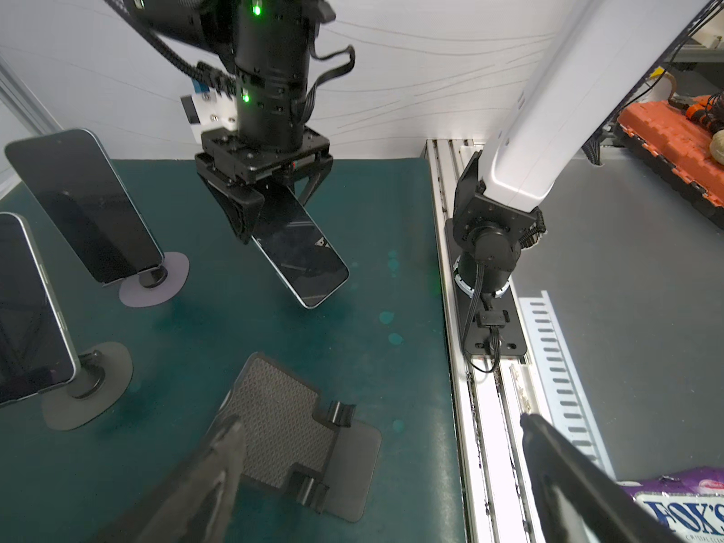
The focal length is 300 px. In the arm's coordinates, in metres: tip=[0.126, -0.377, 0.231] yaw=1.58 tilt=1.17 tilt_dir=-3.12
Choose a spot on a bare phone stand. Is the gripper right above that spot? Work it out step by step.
Bare phone stand: pixel (283, 418)
Going straight down, the gripper lands at: (387, 499)
Offset right in the picture: about -0.073 m
Offset up in the picture: about 0.037 m
Picture right, in the arm's axes = (cos(yaw), sin(yaw)) = (cos(1.58), sin(1.58)) = (-0.009, 1.000)
Picture up, in the arm's axes = (-sin(yaw), cos(yaw)) = (-1.000, -0.009)
Move = offset right * picture right + offset up * picture up = -0.073 * (-0.009, 1.000) + 0.037 * (-1.000, -0.009) = (-0.036, -0.073) m
New position = tip + move = (0.126, -0.377) + (-0.036, -0.073) = (0.090, -0.450) m
Distance to move = sqrt((-0.036)^2 + (-0.073)^2) = 0.081 m
Lined up (within 0.02 m)? 0.081 >= 0.02, so no
